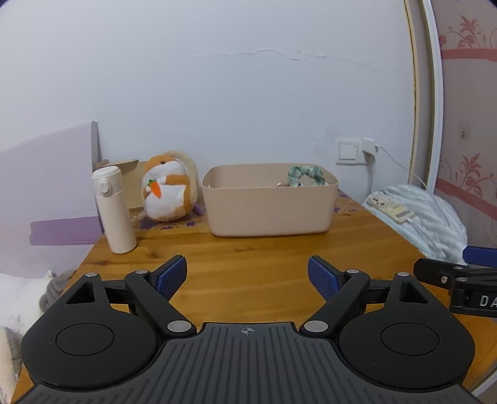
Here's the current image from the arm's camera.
A crop window is centered on the green scrunchie. To re-center it on the plush hamster, which way should it slide, right or left?
left
From the camera's view, would pushing the plush hamster on its left side make it slide toward the green scrunchie?
yes
If I add a logo on one half, which half keeps it off the white flask, right or left?
right
